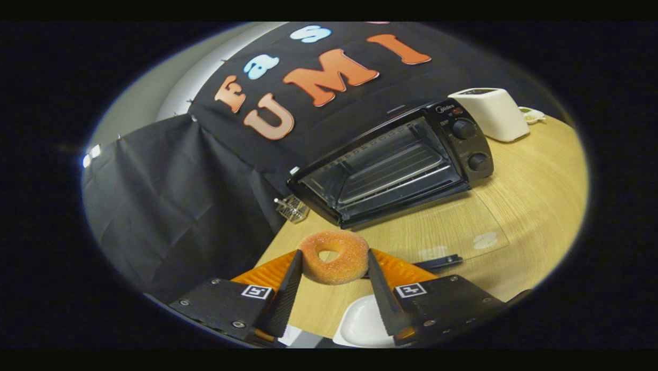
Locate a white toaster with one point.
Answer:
(493, 113)

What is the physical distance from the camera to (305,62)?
0.512m

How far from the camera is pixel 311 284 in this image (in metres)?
0.330

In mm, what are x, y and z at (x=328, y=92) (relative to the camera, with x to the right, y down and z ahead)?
(-6, -432, 595)

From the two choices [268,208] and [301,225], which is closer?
[301,225]

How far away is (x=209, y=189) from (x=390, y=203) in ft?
3.023

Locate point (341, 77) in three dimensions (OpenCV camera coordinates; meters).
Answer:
(0.045, -0.487, 0.541)

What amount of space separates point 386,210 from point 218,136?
3.392 ft

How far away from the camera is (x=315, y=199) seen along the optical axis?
0.382m

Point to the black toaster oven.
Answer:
[394,166]

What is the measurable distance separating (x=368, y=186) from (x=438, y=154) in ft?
0.616

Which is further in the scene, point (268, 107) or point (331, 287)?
point (268, 107)

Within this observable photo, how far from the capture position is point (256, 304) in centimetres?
5.5

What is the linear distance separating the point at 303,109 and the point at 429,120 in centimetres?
59.6

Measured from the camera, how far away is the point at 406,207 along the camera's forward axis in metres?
0.310

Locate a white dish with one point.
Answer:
(362, 324)

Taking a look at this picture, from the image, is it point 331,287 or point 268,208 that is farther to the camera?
point 268,208

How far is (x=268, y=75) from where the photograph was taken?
575mm

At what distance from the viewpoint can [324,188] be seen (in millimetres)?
424

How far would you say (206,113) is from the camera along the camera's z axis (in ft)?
2.480

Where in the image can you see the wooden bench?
[527,206]

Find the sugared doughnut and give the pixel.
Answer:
[334, 257]
